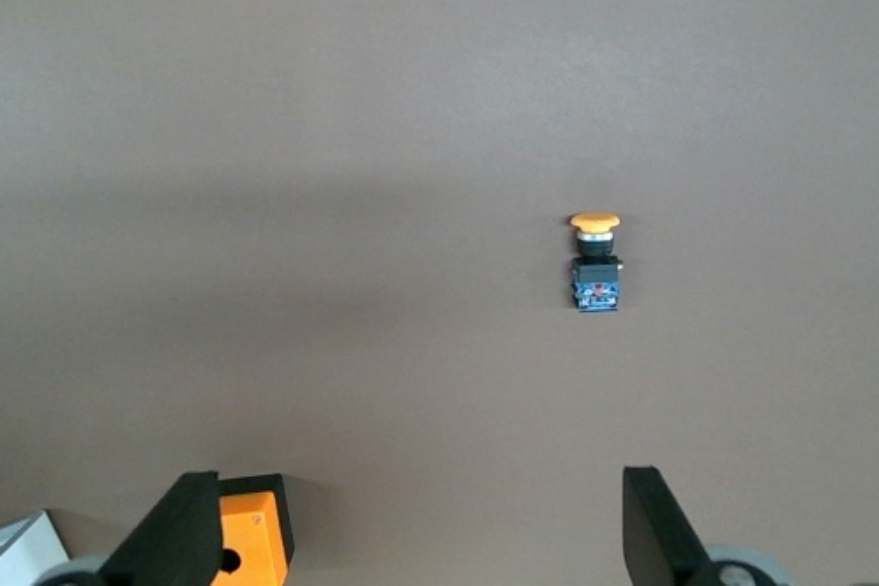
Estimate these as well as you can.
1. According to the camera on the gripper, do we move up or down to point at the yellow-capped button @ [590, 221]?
Up.
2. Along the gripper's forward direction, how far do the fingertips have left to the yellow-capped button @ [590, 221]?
38.4 centimeters.
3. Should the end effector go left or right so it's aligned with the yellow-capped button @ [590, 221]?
Right.
